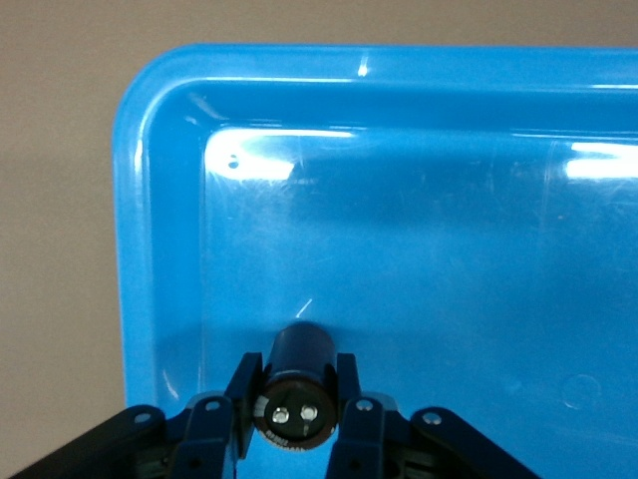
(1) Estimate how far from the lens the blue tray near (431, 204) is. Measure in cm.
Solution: 16.2
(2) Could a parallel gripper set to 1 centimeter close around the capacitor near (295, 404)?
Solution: No
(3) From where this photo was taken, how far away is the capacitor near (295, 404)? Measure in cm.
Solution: 12.8
